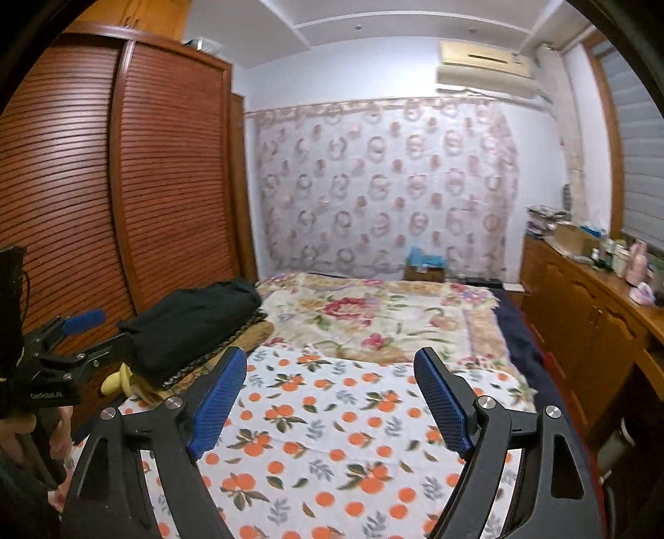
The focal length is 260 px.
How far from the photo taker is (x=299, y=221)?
7.574 feet

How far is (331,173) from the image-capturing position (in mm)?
2074

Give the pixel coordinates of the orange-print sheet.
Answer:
(332, 435)

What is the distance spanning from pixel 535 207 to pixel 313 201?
1.885 meters

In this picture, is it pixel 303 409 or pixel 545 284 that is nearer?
pixel 303 409

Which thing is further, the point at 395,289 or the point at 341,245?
the point at 341,245

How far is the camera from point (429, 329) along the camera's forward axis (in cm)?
98.5

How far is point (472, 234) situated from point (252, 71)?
2635 mm

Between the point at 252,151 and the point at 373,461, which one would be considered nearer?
the point at 373,461

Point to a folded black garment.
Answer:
(194, 323)

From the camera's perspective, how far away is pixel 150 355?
0.332 m

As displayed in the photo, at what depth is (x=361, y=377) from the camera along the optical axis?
0.390 m

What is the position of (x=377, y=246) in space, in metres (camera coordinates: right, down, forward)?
(0.398, -0.331, 2.180)

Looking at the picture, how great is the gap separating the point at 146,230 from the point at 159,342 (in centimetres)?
72.3

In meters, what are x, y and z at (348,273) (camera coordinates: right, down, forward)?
(0.157, -0.105, 2.338)

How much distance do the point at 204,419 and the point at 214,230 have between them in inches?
53.63

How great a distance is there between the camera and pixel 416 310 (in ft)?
3.780

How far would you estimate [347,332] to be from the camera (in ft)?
3.293

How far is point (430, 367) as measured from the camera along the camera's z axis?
98 millimetres
